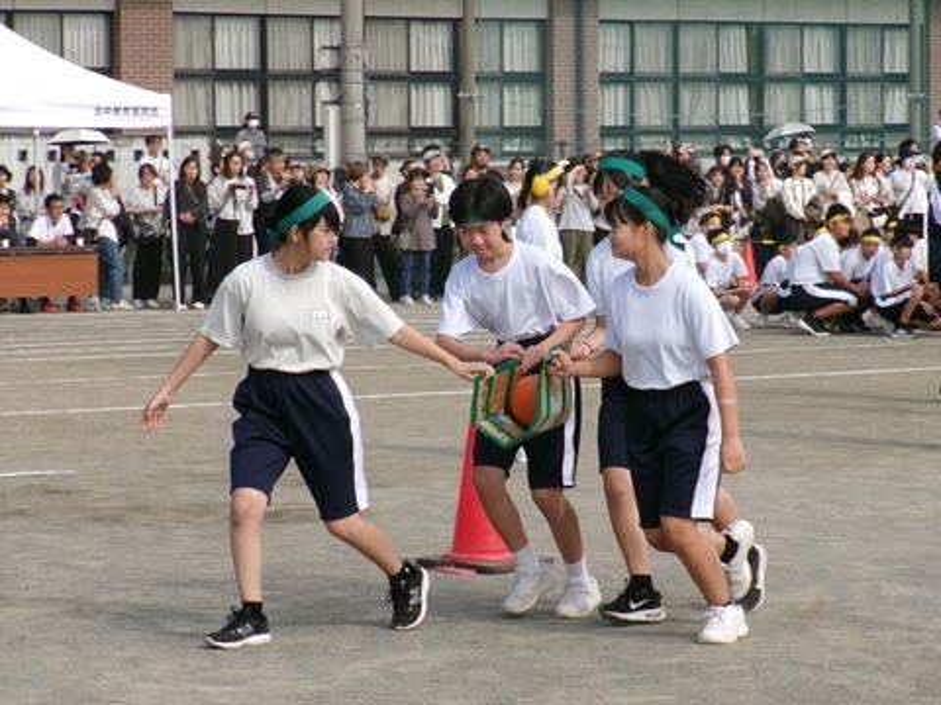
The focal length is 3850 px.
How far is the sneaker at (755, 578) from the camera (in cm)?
1288.0
